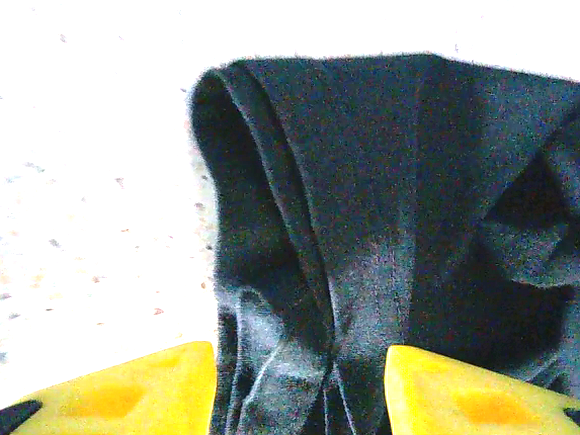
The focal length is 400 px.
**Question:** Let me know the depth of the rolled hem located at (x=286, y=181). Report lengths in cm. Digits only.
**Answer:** 10.1

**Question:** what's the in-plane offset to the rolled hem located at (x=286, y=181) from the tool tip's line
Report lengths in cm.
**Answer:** left: 0.4; up: 3.6

